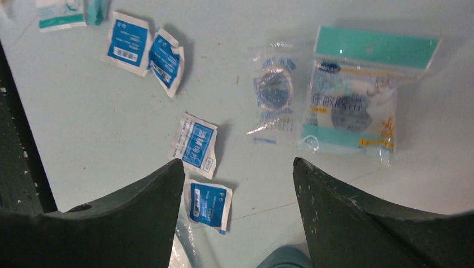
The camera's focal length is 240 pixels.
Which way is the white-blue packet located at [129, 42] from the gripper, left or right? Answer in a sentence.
With the gripper as reference, the white-blue packet located at [129, 42] sits to the left.
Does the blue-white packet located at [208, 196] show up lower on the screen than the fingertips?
Yes.
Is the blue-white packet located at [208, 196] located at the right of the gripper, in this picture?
no
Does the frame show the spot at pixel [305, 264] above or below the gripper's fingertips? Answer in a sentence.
The spot at pixel [305, 264] appears below the gripper's fingertips in the frame.
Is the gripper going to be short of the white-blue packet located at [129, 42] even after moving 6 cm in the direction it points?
yes
